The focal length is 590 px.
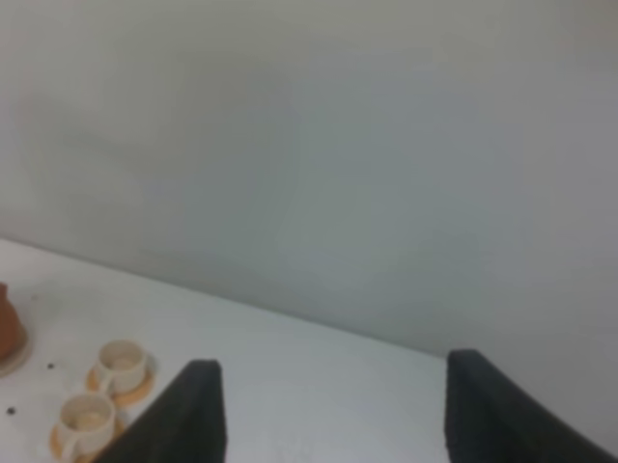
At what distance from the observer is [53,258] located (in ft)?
2.826

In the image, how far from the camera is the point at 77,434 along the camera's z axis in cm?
57.4

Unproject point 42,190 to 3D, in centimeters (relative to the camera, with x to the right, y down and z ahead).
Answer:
(-38.7, -6.1, 85.3)

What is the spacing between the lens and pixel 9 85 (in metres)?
0.758

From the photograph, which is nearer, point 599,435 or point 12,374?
point 12,374

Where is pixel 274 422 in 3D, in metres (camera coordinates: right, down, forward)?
(-0.043, 0.224, 0.696)

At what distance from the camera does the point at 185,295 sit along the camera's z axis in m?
0.855

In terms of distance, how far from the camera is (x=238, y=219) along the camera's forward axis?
32.21 inches

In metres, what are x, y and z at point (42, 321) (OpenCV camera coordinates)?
(-0.341, 0.113, 0.752)

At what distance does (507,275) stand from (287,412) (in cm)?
32.5

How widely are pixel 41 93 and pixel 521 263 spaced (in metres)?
0.642

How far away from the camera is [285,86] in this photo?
66.8cm

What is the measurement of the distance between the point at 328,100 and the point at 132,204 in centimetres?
34.4

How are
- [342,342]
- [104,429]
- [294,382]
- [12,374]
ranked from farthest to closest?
[342,342]
[294,382]
[12,374]
[104,429]

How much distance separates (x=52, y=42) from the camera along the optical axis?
70.6 centimetres

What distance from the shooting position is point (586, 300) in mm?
743

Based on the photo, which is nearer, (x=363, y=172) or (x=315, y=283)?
(x=363, y=172)

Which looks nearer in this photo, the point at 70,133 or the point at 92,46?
the point at 92,46

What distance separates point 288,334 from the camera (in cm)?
83.4

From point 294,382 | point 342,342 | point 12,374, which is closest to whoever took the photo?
point 12,374

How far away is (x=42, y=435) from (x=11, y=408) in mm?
51

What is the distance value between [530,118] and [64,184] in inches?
24.45

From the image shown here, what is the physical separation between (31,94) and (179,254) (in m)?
0.294
